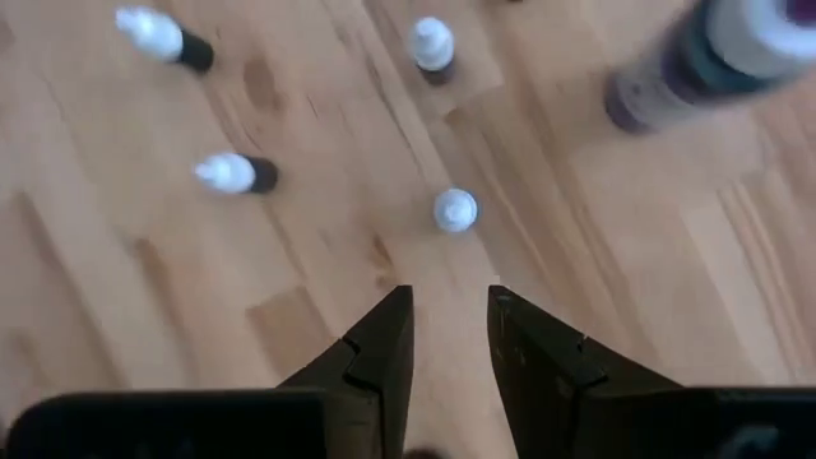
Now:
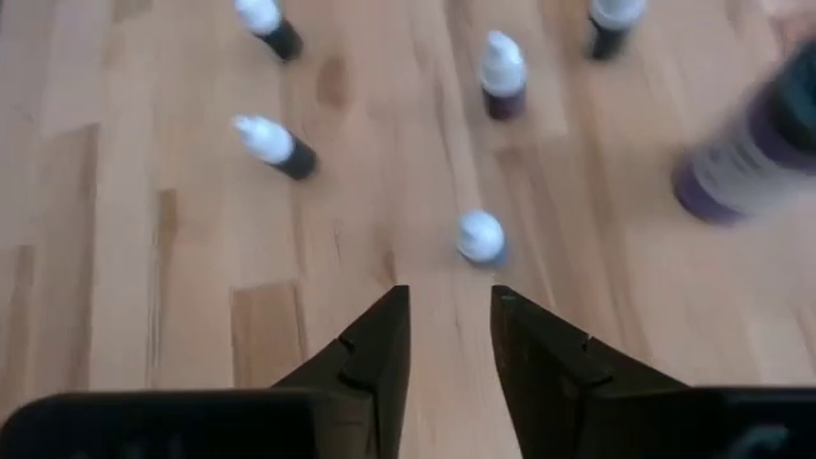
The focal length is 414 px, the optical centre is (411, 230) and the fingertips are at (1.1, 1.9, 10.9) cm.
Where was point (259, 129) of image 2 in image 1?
[220, 171]
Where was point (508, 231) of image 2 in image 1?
[475, 190]
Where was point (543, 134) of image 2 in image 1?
[482, 86]
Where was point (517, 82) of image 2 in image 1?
[448, 54]
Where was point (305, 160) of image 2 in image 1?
[267, 175]
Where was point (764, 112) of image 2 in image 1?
[672, 58]
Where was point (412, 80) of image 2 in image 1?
[343, 63]
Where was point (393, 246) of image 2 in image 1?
[378, 231]
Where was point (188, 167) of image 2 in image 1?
[146, 213]
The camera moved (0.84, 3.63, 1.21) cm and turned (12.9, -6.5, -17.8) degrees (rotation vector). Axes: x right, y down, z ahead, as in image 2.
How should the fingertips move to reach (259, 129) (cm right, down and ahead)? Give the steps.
Same point in image 1: (220, 171)
Lens distortion: small
With the camera's turn undone = (220, 171) rotated by (-12.9, 6.5, 17.8) degrees = (288, 219)
Shift in y = 219 - 129 = 90 px
Pixels from centre = 219 - 230 = -11 px
Depth = (focal length * move down - pixels from centre * move ahead) / shift = (414 * 3.63 - (-11) * 1.21) / 90 = (1502.82 - (-13.31)) / 90 = 1516.13 / 90 = 16.8 cm
Right of the camera = (x - centre x) * depth / focal length = (259 - 411) * 16.8 / 414 = -6.2 cm
Down from the camera = (y - centre y) * depth / focal length = (129 - 230) * 16.8 / 414 = -4.1 cm
Offset = (right, down, depth) - fingertips = (-6.2, -4.1, 16.8) - (1.1, 1.9, 10.9) = (-7.3, -6.0, 5.9) cm
If I closed now, would that point be between the fingertips? no
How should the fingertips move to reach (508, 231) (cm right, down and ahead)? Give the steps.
Same point in image 1: (475, 190)
Lens distortion: small
With the camera's turn undone = (475, 190) rotated by (-12.9, 6.5, 17.8) degrees = (519, 312)
Shift in y = 312 - 231 = 81 px
Pixels from centre = 312 - 230 = 82 px
Depth = (focal length * move down - pixels from centre * move ahead) / shift = (414 * 3.63 - 82 * 1.21) / 81 = (1502.82 - 99.22) / 81 = 1403.6 / 81 = 17.3 cm
Right of the camera = (x - centre x) * depth / focal length = (508 - 411) * 17.3 / 414 = 4.1 cm
Down from the camera = (y - centre y) * depth / focal length = (231 - 230) * 17.3 / 414 = 0.0 cm
Offset = (right, down, depth) - fingertips = (4.1, 0.0, 17.3) - (1.1, 1.9, 10.9) = (3.0, -1.9, 6.4) cm
If I closed now, would that point be between the fingertips? no
